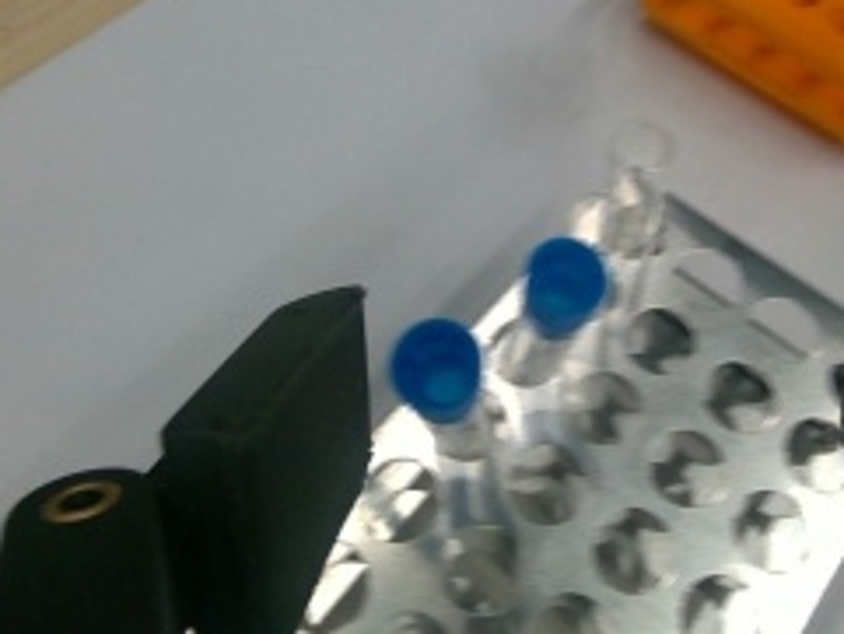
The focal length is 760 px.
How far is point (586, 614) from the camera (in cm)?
16.0
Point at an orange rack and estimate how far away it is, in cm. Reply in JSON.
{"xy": [842, 26], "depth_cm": 29.8}
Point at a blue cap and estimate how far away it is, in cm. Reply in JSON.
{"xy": [569, 285], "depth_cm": 14.2}
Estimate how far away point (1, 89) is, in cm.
30.0
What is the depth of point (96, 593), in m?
0.054
